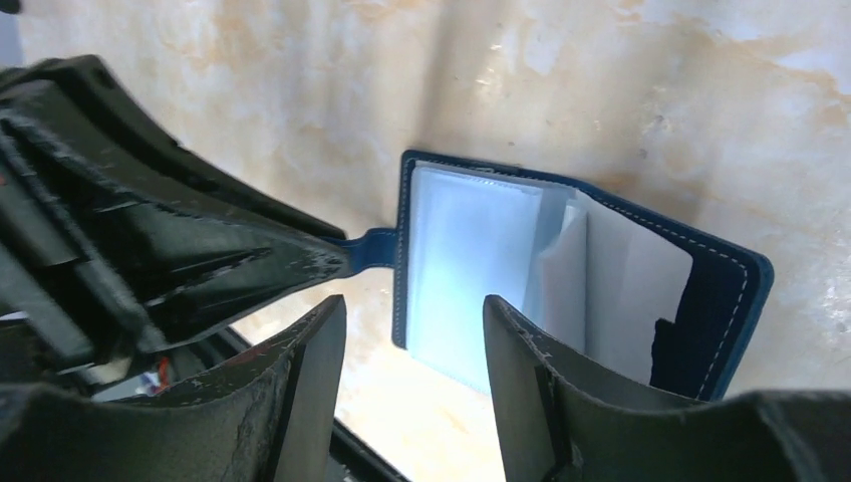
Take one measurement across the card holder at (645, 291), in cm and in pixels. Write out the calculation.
True span ≈ 14.2 cm
Opposite edges: (394, 228), (734, 370)
Span in the image = √((734 − 394)² + (370 − 228)²) = 368 px
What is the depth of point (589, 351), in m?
0.16
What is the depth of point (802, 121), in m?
0.12
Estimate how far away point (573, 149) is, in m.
0.16
